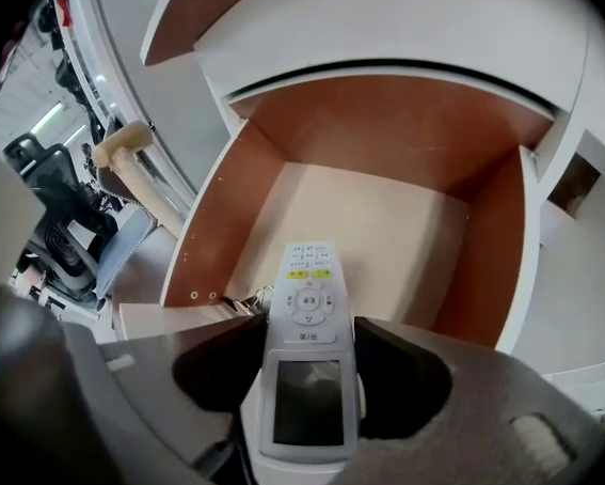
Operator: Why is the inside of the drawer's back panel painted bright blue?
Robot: The inside of the drawer's back panel isn't blue; it's reddish brown.
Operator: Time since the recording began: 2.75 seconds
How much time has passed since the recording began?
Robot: 2.75 seconds have passed since the recording began.
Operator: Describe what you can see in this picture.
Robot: A gripper holds a pale handheld device with buttons and a dark screen above an open drawer. The drawer has brown sides and a light-coloured base, and is mostly empty. Off to the left, a dark office chair and ceiling lights can be seen in the background.
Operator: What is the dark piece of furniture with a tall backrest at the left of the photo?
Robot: An office chair
Operator: How far off is the white remote control at (307, 291) from whoever took this picture? Use a full sentence.
Robot: From where the picture was taken, the white remote control at (307, 291) is about 9.9 cm away.
